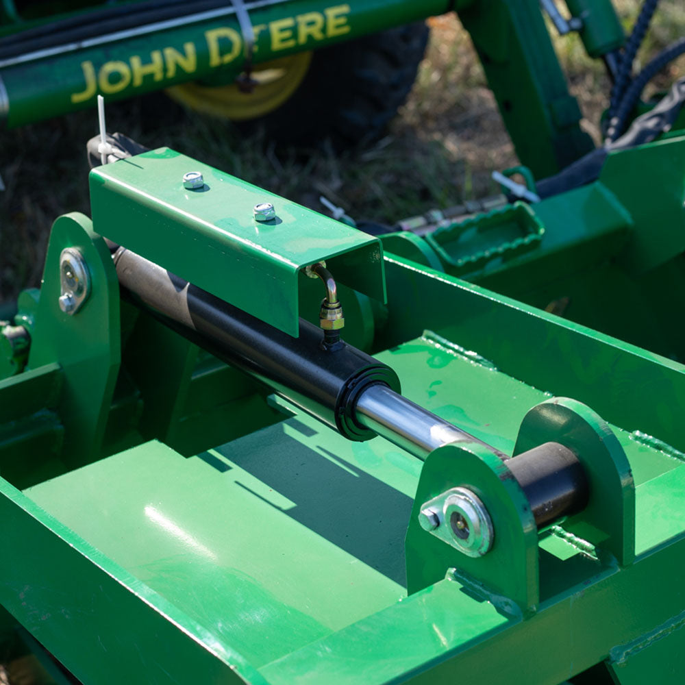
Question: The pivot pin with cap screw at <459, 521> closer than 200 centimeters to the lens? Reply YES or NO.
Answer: YES

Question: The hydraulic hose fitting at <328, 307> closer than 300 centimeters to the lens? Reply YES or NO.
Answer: YES

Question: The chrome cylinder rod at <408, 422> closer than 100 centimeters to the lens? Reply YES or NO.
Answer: NO

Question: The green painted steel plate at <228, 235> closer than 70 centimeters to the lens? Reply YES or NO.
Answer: NO

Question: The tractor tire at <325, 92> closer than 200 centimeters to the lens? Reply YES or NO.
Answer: NO

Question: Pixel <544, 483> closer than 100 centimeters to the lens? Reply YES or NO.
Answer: NO

